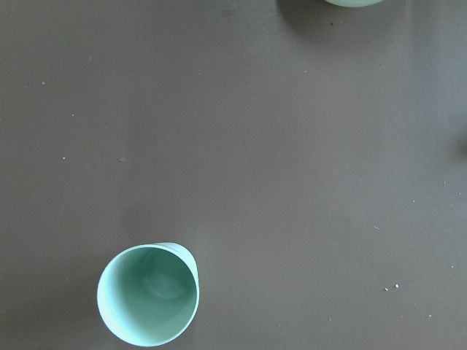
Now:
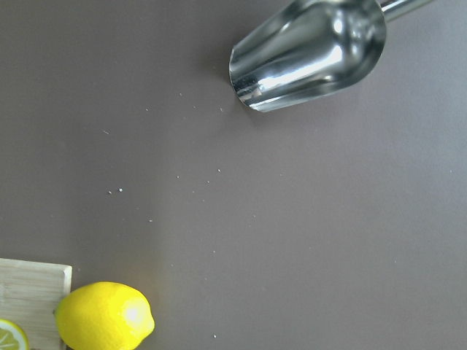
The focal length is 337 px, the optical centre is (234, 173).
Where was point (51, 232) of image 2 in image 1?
[331, 338]
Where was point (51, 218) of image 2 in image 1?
[330, 322]
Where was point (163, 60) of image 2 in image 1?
[424, 152]
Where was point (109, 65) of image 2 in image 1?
[374, 162]
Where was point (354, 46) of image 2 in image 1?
out of view
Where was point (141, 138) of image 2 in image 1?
[411, 230]
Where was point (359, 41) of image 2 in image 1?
out of view
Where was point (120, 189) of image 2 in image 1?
[396, 285]
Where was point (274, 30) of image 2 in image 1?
out of view
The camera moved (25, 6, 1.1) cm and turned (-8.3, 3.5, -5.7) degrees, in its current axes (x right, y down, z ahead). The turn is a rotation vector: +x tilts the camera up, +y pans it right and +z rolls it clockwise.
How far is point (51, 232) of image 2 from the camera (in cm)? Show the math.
In image 1: (331, 338)
Lens distortion: small
Without the rotation = (331, 338) rotated by (8.3, -3.5, 5.7) degrees = (291, 286)
Parallax in x = 291 - 51 = 240 px
Pixels from centre = 291 - 234 = 57 px
Depth = (focal length × move right - pixels from centre × move ahead) / parallax = (337 × 25 - 57 × 1.1) / 240 = (8425 - 62.7) / 240 = 8362.3 / 240 = 34.8 cm
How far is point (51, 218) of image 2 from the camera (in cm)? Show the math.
In image 1: (330, 322)
Lens distortion: small
Without the rotation = (330, 322) rotated by (8.3, -3.5, 5.7) degrees = (292, 272)
Parallax in x = 292 - 51 = 241 px
Pixels from centre = 292 - 234 = 58 px
Depth = (focal length × move right - pixels from centre × move ahead) / parallax = (337 × 25 - 58 × 1.1) / 241 = (8425 - 63.8) / 241 = 8361.2 / 241 = 34.7 cm
